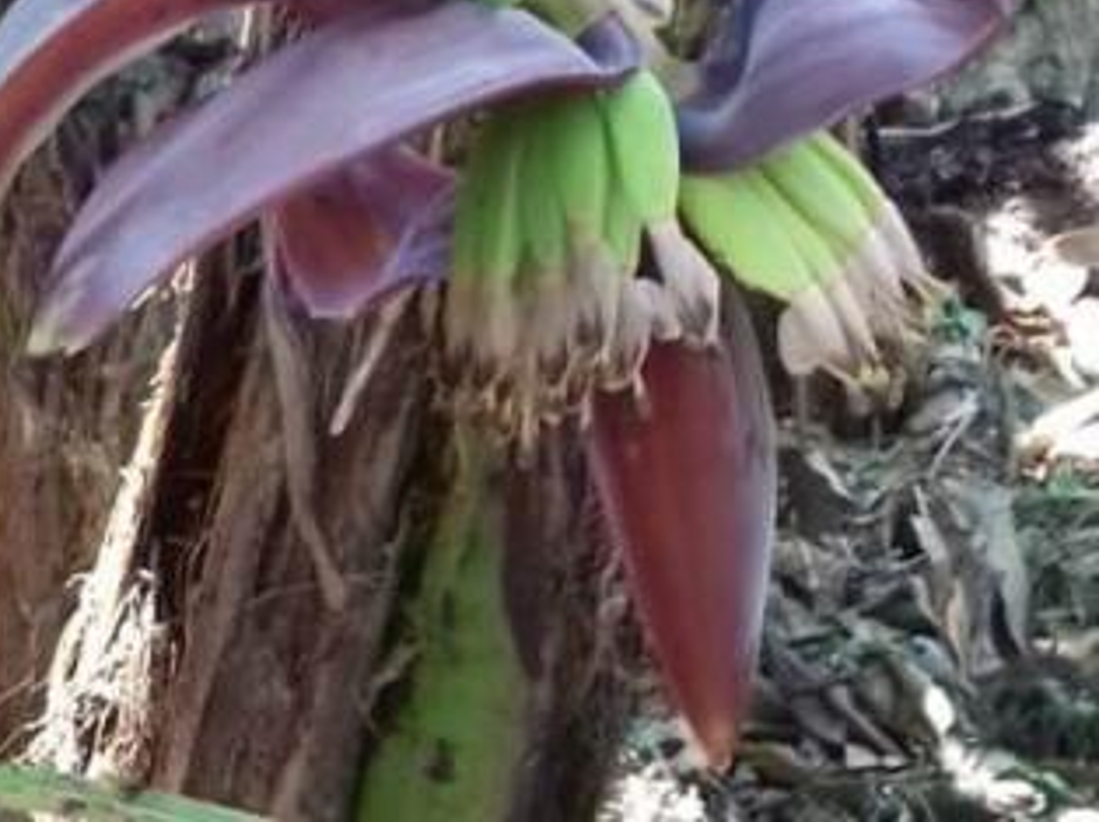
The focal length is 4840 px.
Please determine how far apart the spot at pixel (x=428, y=246) and the banana bunch seen at (x=568, y=253) are. Answer: The estimated distance from the banana bunch seen at (x=568, y=253) to the spot at pixel (x=428, y=246) is 0.14 metres.
Measure the spot at pixel (x=460, y=29) to the spot at pixel (x=393, y=103), straight line. Answer: As the crow flies, the spot at pixel (x=460, y=29) to the spot at pixel (x=393, y=103) is 0.05 metres.
What's the camera depth reading for the spot at pixel (x=460, y=29)? Answer: In this image, the depth of the spot at pixel (x=460, y=29) is roughly 2.07 metres.
Does the spot at pixel (x=285, y=99) sit beyond the 1.1 metres mark from the camera? Write 1 for yes and 0 for no. Answer: 1
In this picture, how far from the camera is the banana bunch seen at (x=568, y=253)? Answer: The z-distance from the camera to the banana bunch seen at (x=568, y=253) is 2.06 metres.
What is the distance between the camera and the spot at pixel (x=393, y=103)? Answer: The distance between the lens and the spot at pixel (x=393, y=103) is 2.04 metres.
From this vantage point, how far off is the spot at pixel (x=428, y=246)? Answer: The spot at pixel (x=428, y=246) lies at roughly 2.20 metres from the camera.
